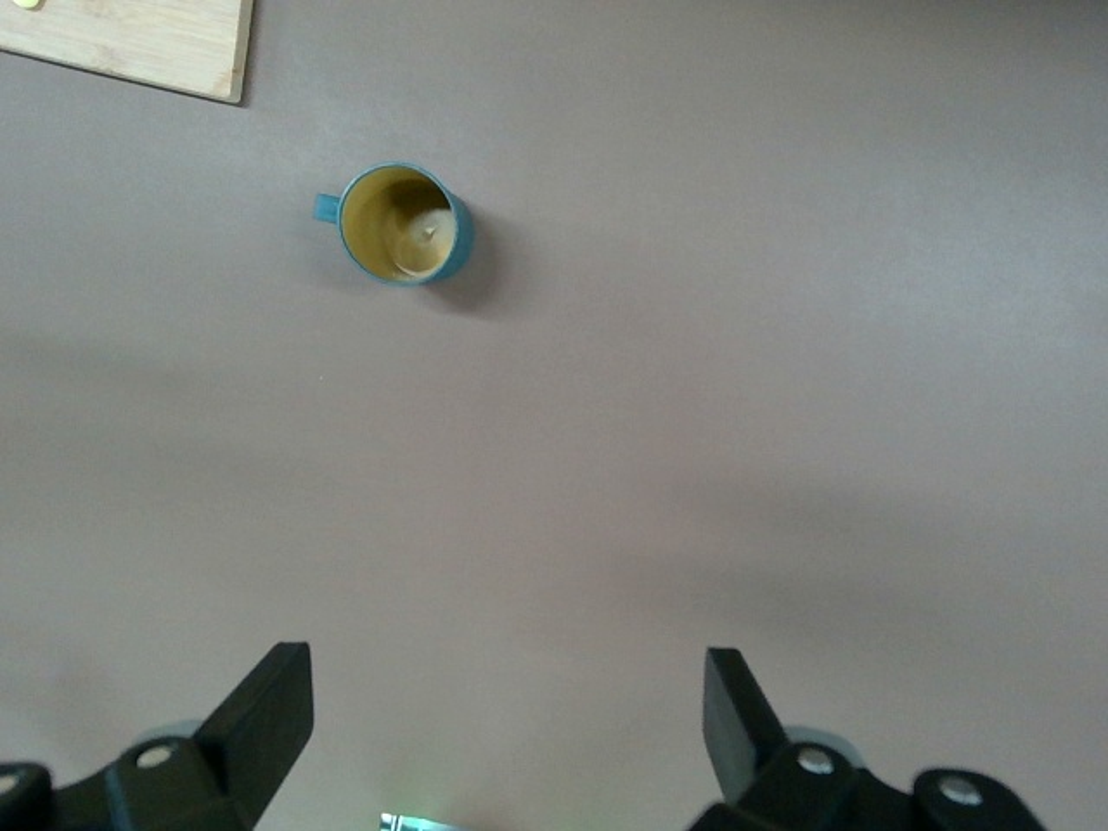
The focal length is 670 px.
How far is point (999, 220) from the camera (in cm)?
52.6
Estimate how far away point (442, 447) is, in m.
0.581
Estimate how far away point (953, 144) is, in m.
0.515
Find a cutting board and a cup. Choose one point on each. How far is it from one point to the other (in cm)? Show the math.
Cutting board: at (175, 44), depth: about 50.7 cm
Cup: at (405, 229), depth: about 54.3 cm
Offset in the image plane: about 21.5 cm
Depth offset = 54.3 - 50.7 = 3.6 cm
Straight-line distance = sqrt(offset in the image plane^2 + depth offset^2) = sqrt(21.5^2 + 3.6^2) = 21.8 cm
